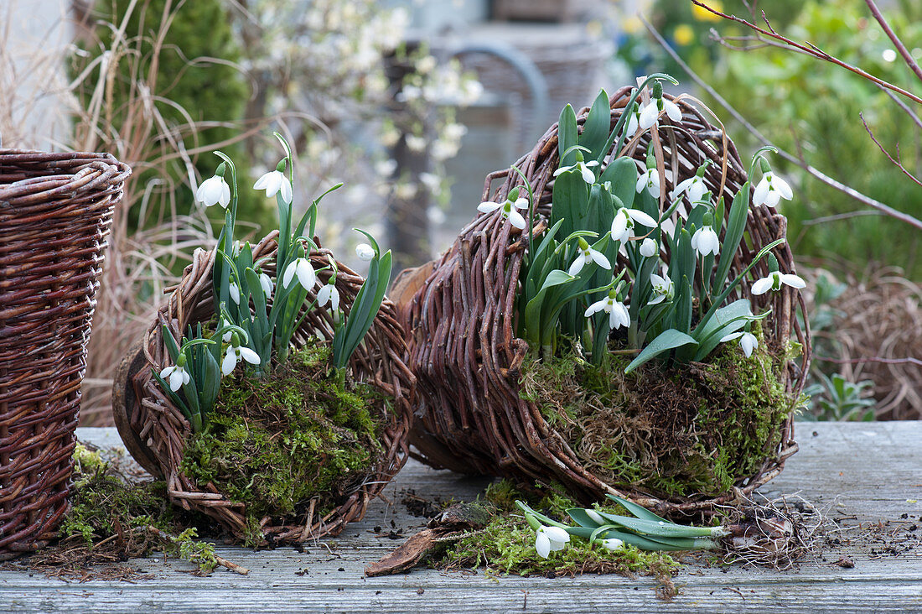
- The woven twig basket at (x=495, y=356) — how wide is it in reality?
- Around 23.0 cm.
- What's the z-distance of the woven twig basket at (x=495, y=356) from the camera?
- Around 64.3 cm.
